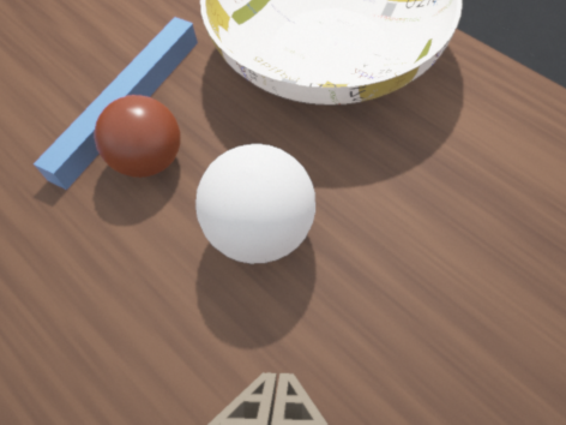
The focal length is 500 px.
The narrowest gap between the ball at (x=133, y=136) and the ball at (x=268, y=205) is 3.3cm.
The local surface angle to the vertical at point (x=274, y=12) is 59°.
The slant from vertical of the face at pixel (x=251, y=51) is 56°.
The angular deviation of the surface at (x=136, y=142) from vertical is 41°.
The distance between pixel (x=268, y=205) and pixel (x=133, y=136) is 8.8cm.
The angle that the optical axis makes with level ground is 59°.
